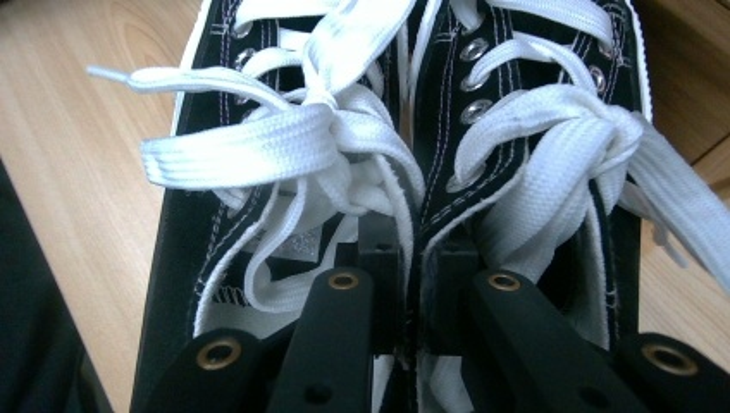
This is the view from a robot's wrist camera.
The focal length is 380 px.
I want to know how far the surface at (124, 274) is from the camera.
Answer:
The surface at (124, 274) sits about 9.5 in away.
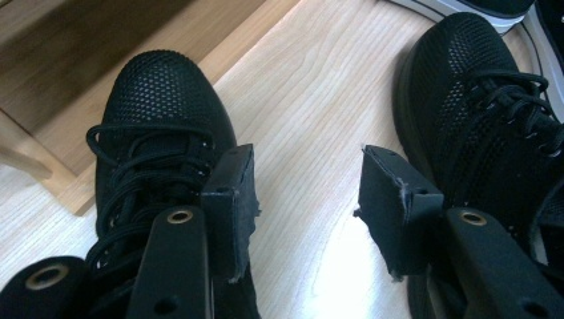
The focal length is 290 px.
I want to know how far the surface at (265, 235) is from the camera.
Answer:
The surface at (265, 235) sits about 8.8 in away.
